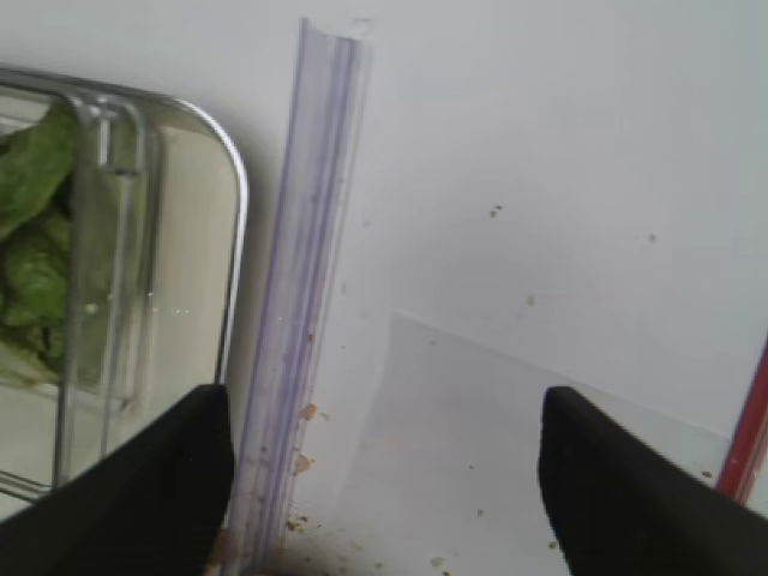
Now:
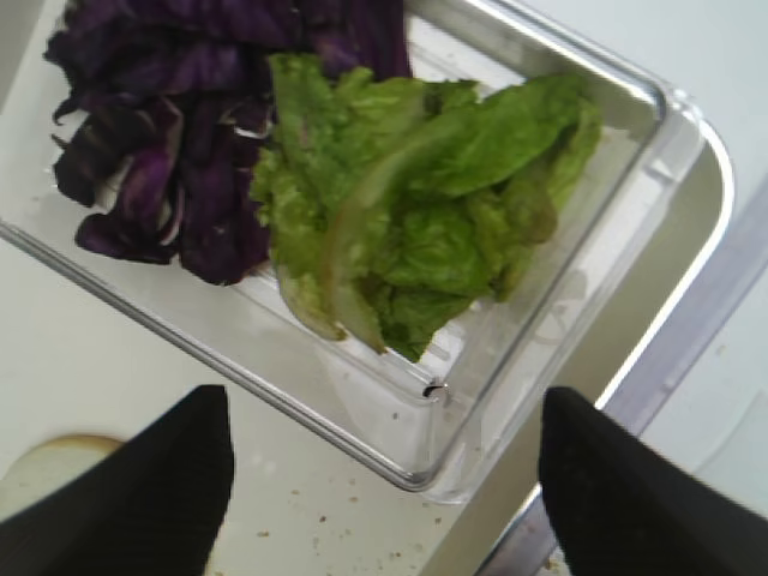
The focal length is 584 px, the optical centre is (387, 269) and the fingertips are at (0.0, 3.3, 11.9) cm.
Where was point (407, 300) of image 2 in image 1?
[57, 333]
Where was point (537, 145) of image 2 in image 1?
[61, 171]
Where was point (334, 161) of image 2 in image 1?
out of view
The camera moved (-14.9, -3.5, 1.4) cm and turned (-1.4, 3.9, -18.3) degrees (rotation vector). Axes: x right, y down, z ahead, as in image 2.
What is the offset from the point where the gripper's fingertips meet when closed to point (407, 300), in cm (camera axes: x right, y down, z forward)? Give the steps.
Match in image 1: (57, 333)
Lens distortion: small
Without the rotation = (57, 333) rotated by (1.4, -3.9, 18.3) degrees = (2, 203)
Shift in x = 2 - 407 = -405 px
Pixels from centre = 2 - 387 = -385 px
Depth = (focal length * move right - pixels from centre * move ahead) / shift = (584 * (-14.9) - (-385) * 1.4) / (-405) = (-8701.6 - (-539)) / (-405) = -8162.6 / (-405) = 20.2 cm
Right of the camera = (x - centre x) * depth / focal length = (407 - 387) * 20.2 / 584 = 0.7 cm
Down from the camera = (y - centre y) * depth / focal length = (300 - 269) * 20.2 / 584 = 1.1 cm
Offset = (right, down, depth) - fingertips = (0.7, 1.1, 20.2) - (0.0, 3.3, 11.9) = (0.7, -2.2, 8.3) cm
Between the fingers? no
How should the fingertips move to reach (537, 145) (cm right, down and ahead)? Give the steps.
Match in image 1: (61, 171)
Lens distortion: small
Without the rotation = (61, 171) rotated by (1.4, -3.9, 18.3) degrees = (58, 44)
Shift in x = 58 - 537 = -479 px
Pixels from centre = 58 - 387 = -329 px
Depth = (focal length * move right - pixels from centre * move ahead) / shift = (584 * (-14.9) - (-329) * 1.4) / (-479) = (-8701.6 - (-460.6)) / (-479) = -8241 / (-479) = 17.2 cm
Right of the camera = (x - centre x) * depth / focal length = (537 - 387) * 17.2 / 584 = 4.4 cm
Down from the camera = (y - centre y) * depth / focal length = (145 - 269) * 17.2 / 584 = -3.7 cm
Offset = (right, down, depth) - fingertips = (4.4, -3.7, 17.2) - (0.0, 3.3, 11.9) = (4.4, -7.0, 5.3) cm
Between the fingers? no
